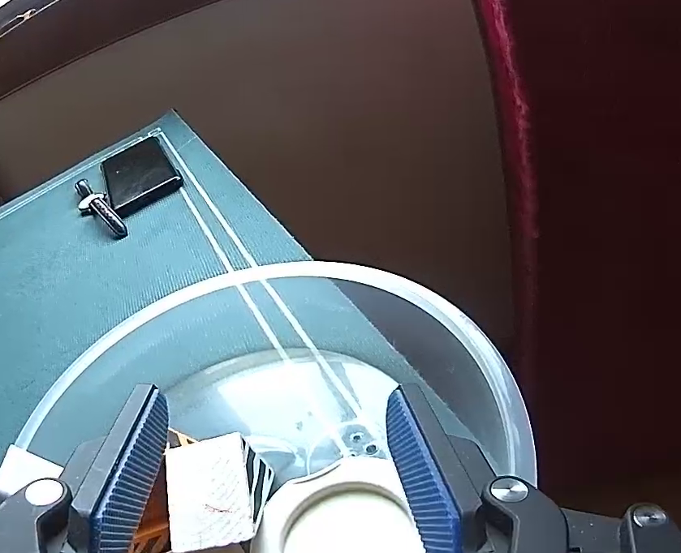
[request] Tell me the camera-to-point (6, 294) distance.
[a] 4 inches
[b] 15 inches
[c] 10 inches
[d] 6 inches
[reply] [b]
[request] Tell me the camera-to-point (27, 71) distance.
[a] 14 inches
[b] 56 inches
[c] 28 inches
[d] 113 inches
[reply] [c]
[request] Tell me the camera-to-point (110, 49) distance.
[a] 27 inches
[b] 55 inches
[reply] [a]
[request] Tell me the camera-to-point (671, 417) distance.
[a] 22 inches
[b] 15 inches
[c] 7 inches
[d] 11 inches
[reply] [a]
